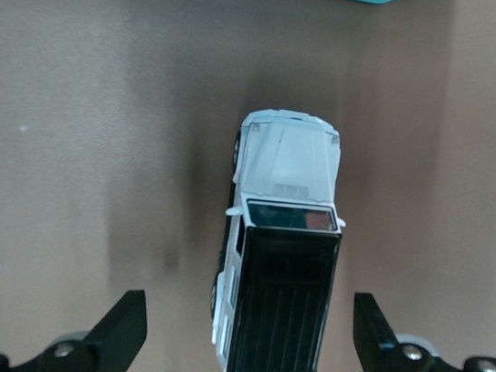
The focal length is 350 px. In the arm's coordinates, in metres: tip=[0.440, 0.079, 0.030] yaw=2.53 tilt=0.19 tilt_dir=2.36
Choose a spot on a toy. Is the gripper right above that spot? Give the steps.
Toy: pixel (270, 294)
Spot straight below the gripper: (252, 302)
Error right in the picture ≈ 0.005 m
Error up in the picture ≈ 0.010 m
Picture right, in the arm's axes = (cos(yaw), sin(yaw)) = (cos(2.53), sin(2.53)) = (-0.819, 0.574)
Picture up, in the arm's axes = (-sin(yaw), cos(yaw)) = (-0.574, -0.819)
Move = error right × picture right + error up × picture up = 0.005 × (-0.819, 0.574) + 0.010 × (-0.574, -0.819) = (-0.010, -0.005) m
Target = tip + move = (0.440, 0.079) + (-0.010, -0.005) = (0.430, 0.074) m
Length of the move = √((-0.010)² + (-0.005)²) = 0.011 m
Lined up (within 0.02 m)? 0.011 < 0.02, so yes
